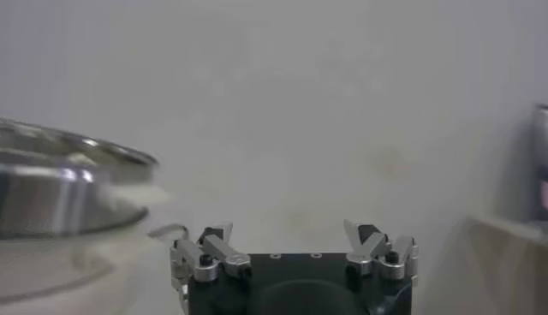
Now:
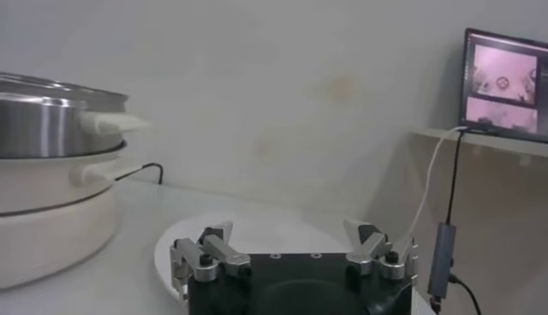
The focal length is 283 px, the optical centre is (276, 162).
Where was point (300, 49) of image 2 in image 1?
[346, 120]
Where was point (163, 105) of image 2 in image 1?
[200, 167]
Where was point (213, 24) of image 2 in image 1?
[258, 92]
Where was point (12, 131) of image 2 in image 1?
[25, 208]
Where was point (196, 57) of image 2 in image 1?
[238, 122]
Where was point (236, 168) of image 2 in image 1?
[267, 240]
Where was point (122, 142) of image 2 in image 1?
[147, 213]
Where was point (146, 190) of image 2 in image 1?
hidden
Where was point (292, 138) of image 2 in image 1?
[331, 213]
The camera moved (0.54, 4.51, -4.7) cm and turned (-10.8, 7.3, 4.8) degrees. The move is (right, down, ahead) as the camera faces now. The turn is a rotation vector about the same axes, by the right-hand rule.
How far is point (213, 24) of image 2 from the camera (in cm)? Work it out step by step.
Same point in image 1: (258, 92)
Lens distortion: small
With the camera's turn undone = (258, 92) rotated by (10.8, -7.3, -4.8) degrees = (210, 33)
Disparity in y = 33 - 24 = 9 px, too small to triangulate
Estimated depth ≈ 66.6 cm
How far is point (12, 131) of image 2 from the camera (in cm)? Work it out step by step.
Same point in image 1: (25, 208)
Lens distortion: small
With the camera's turn undone = (25, 208) rotated by (10.8, -7.3, -4.8) degrees = (-38, 181)
Disparity in x = -38 - 12 = -50 px
Pixels from centre = -38 - 276 = -314 px
Depth = (focal length × move right - pixels from centre × move ahead) / disparity = (283 × 0.54 - (-314) × (-4.7)) / (-50) = (152.82 - 1475.8) / (-50) = -1322.98 / (-50) = 26.5 cm
